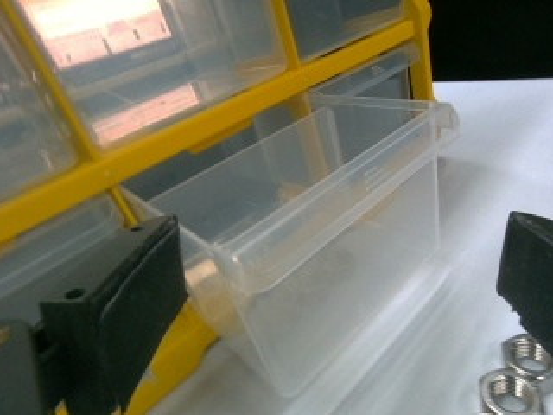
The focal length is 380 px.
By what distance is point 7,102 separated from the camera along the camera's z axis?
0.149m

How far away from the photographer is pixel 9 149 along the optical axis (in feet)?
0.501

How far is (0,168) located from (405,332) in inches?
7.54

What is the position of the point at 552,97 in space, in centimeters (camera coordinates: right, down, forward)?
(28.1, -11.2, 35.8)

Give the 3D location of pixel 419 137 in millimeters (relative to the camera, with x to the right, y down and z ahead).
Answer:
(57, -28, 145)

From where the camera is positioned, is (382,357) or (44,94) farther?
(382,357)

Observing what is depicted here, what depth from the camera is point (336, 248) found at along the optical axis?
0.155 metres

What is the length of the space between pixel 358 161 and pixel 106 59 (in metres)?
0.120

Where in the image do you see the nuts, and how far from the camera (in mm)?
[519, 372], 141 mm

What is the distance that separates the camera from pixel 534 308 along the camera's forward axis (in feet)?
0.254

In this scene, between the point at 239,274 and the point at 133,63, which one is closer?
the point at 239,274

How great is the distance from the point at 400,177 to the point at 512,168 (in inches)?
7.69

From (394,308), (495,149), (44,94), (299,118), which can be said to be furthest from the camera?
(495,149)

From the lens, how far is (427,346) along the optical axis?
6.87 inches

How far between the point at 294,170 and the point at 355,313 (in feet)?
0.280

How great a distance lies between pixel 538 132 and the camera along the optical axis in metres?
0.310

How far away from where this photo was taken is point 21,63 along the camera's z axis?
0.485 feet

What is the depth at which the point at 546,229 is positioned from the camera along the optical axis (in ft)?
0.251
